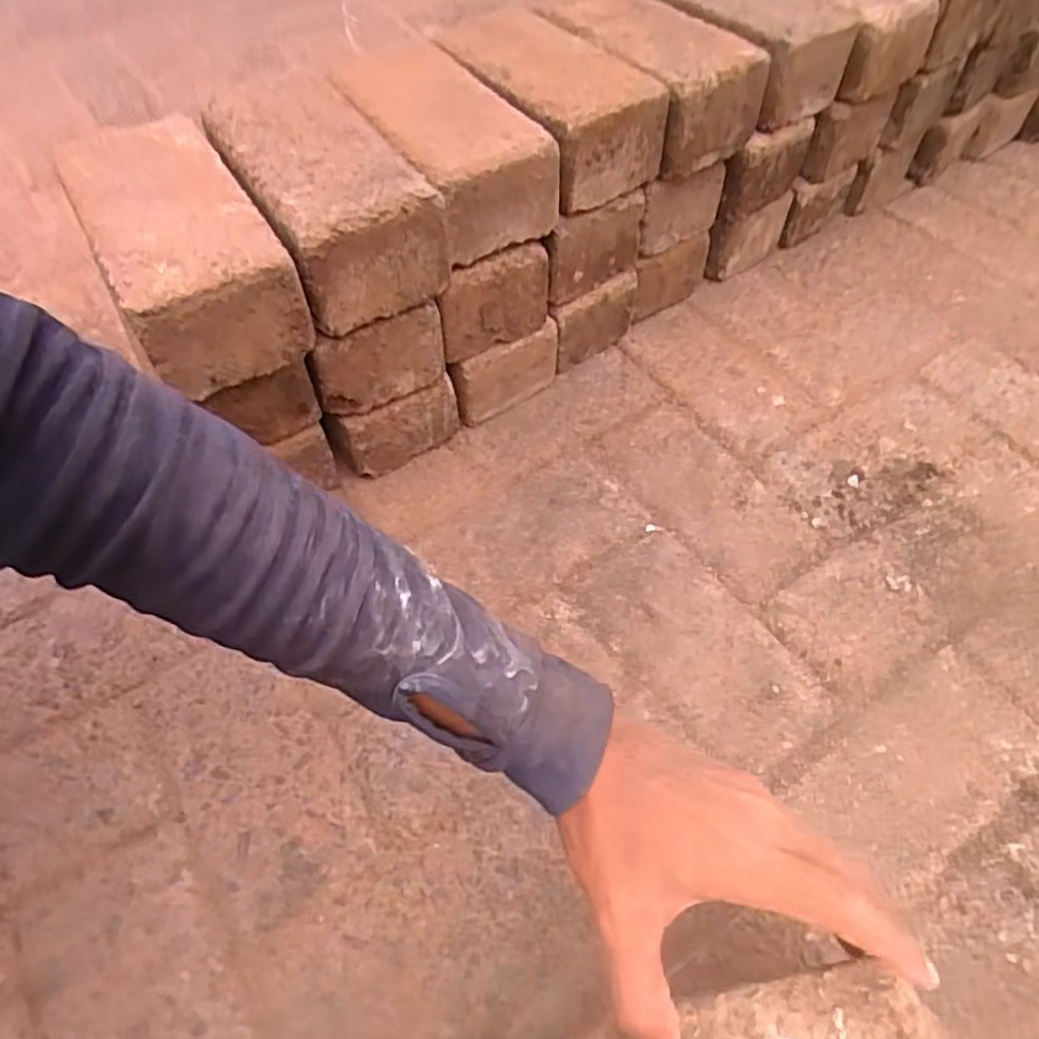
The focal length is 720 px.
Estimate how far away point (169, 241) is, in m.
0.455
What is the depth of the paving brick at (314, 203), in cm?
53.2
